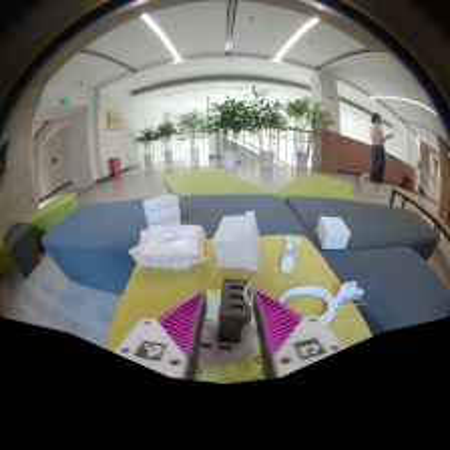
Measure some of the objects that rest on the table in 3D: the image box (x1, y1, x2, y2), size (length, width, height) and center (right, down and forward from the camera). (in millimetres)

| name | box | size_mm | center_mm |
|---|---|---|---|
| white charging cable | [279, 281, 364, 323] | [160, 60, 19] | [166, 124, 226] |

